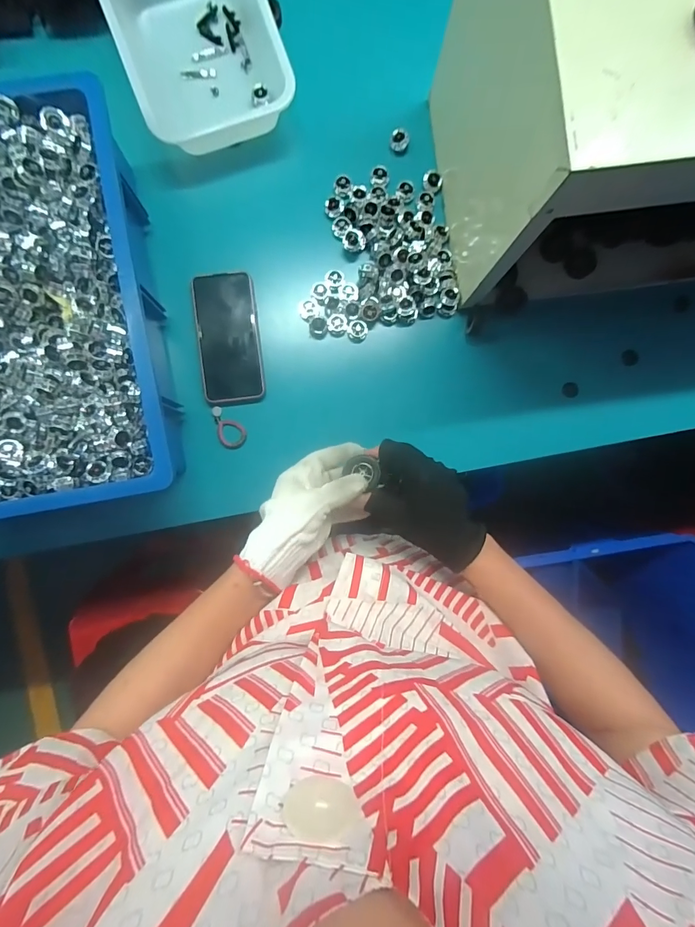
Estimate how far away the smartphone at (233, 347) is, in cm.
54.0
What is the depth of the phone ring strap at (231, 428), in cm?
54.3
